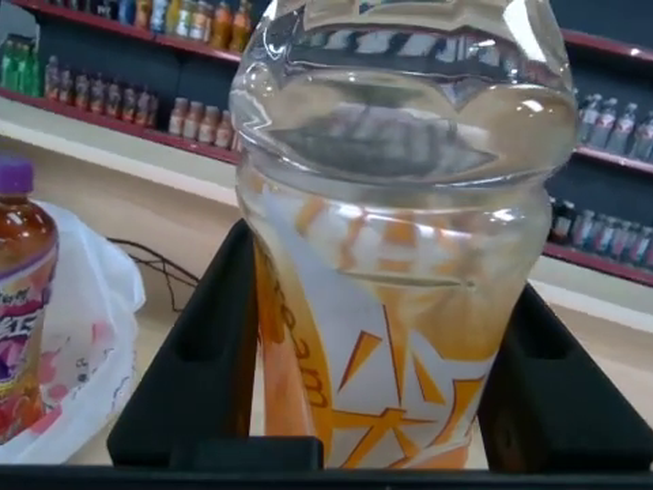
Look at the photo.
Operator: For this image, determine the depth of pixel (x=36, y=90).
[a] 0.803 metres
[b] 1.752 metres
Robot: [b]
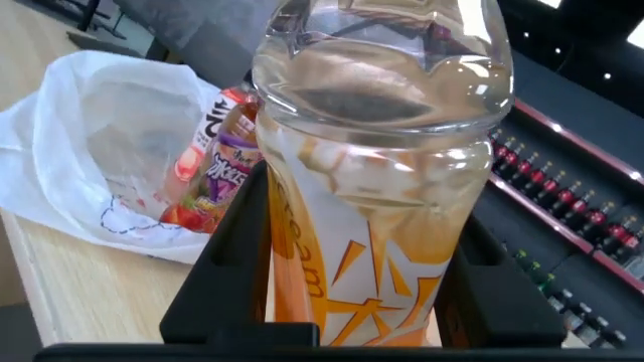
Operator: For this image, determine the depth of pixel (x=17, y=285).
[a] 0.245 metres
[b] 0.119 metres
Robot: [a]
